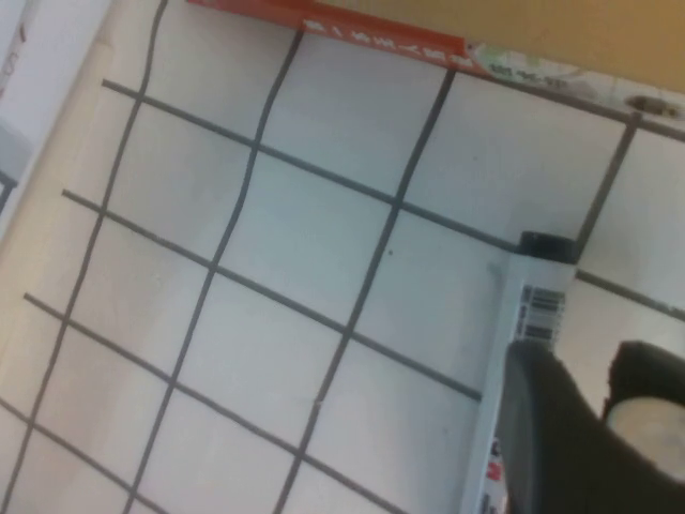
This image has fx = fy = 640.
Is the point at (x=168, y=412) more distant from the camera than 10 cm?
yes
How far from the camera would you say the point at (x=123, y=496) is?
about 21.6 cm
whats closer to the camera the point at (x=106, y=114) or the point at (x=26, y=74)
the point at (x=26, y=74)
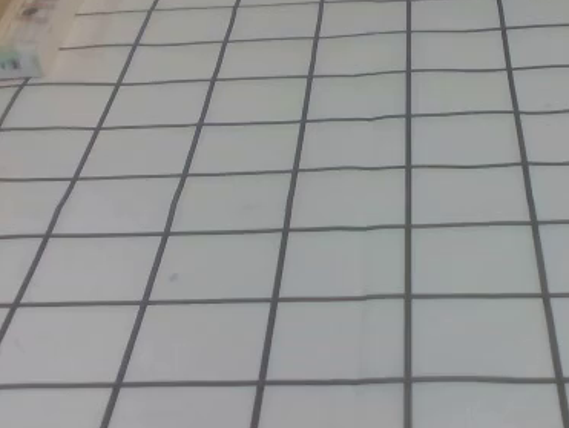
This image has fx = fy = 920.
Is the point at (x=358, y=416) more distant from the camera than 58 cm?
no
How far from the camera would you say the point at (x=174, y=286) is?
about 34.3 cm
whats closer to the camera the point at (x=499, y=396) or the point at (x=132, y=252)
the point at (x=499, y=396)
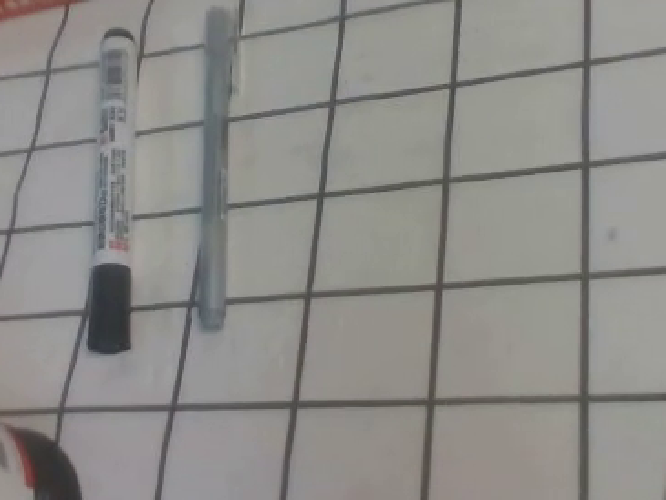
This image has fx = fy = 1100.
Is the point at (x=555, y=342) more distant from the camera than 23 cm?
yes
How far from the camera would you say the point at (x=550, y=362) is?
about 33.5 cm
